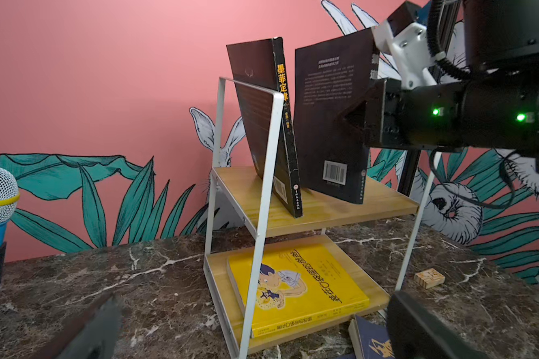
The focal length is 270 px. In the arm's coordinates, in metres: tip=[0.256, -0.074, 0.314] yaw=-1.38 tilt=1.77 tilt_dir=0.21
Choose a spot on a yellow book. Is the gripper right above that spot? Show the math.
Yellow book: at (294, 285)
Spot straight below the gripper: below the picture
Error right in the picture ~ 0.103 m
Error up in the picture ~ 0.315 m
Picture right, in the arm's axes = (cos(yaw), sin(yaw)) = (cos(-1.38), sin(-1.38)) = (0.190, -0.982)
Picture up, in the arm's axes = (-sin(yaw), cos(yaw)) = (0.982, 0.190)
Move = error right * picture right + error up * picture up = 0.103 * (0.190, -0.982) + 0.315 * (0.982, 0.190) = (0.329, -0.041) m
New position = tip + move = (0.256, -0.074) + (0.329, -0.041) = (0.585, -0.115) m
Distance to move = sqrt(0.329**2 + (-0.041)**2) = 0.332 m
Lined up (within 0.02 m)? 0.332 >= 0.02, so no
